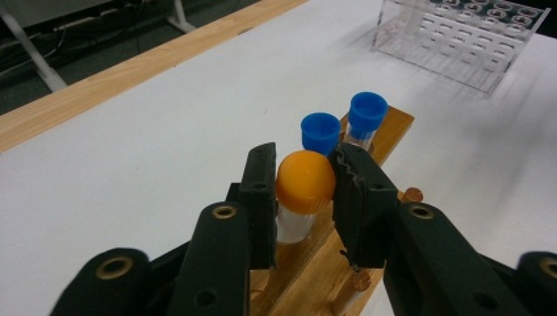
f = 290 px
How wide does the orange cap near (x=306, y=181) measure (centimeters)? 1.8 cm
